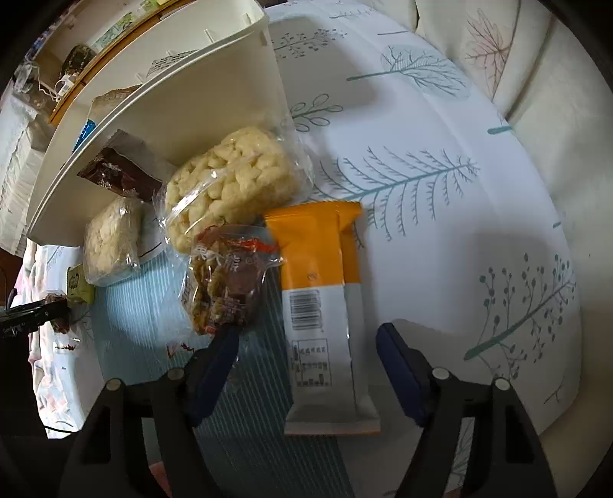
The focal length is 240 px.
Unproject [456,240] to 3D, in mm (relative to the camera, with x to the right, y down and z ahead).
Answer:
(87, -13, 116)

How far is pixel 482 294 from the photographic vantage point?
10.8 cm

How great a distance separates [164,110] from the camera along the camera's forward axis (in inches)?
3.31

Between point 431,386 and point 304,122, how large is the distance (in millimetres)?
169

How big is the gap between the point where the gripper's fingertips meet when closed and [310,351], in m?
0.026

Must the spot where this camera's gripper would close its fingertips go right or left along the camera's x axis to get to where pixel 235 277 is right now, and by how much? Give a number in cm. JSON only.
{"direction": "left", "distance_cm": 3.6}

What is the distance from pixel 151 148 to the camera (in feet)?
0.344

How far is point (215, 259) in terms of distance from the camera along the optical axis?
0.359 feet

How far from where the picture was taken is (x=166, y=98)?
3.05 inches

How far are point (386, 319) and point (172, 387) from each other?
10.6 cm

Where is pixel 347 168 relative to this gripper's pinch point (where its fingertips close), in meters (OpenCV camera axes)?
(0.023, -0.095, 0.004)

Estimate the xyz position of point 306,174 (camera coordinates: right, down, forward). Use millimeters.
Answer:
(-1, -47, 118)

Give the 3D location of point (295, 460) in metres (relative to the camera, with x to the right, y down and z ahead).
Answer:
(-0.008, 0.128, 0.113)

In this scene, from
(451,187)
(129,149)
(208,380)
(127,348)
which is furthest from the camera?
(127,348)

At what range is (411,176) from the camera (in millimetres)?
126

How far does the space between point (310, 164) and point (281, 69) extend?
125 millimetres

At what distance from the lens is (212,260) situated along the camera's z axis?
0.109 meters

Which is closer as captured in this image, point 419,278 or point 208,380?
point 208,380

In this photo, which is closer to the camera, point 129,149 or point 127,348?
point 129,149

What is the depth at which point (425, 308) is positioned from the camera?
0.115m

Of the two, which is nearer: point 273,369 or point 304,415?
point 304,415

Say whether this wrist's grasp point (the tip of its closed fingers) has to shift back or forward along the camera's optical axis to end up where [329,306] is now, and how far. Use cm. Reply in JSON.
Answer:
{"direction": "back", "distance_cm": 2.4}

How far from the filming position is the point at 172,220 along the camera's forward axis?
0.396 feet

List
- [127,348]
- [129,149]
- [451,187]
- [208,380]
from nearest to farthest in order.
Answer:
[208,380] < [129,149] < [451,187] < [127,348]

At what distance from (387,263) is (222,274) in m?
0.086

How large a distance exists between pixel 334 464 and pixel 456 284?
0.441ft
